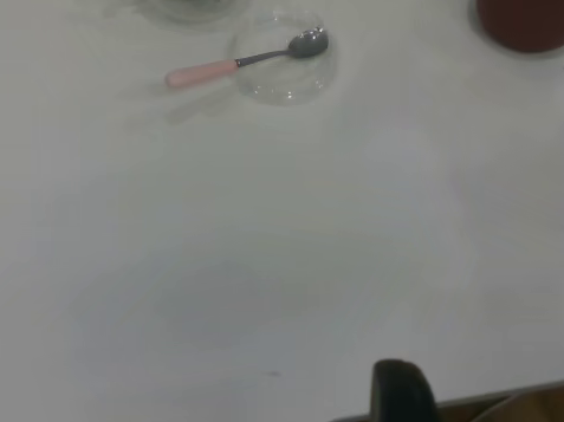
the point at (260, 241) distance to camera - 20 inches
distance the point at (96, 129) to the spoon at (235, 66) - 5 inches
camera-to-spoon at (235, 66) distance - 23 inches
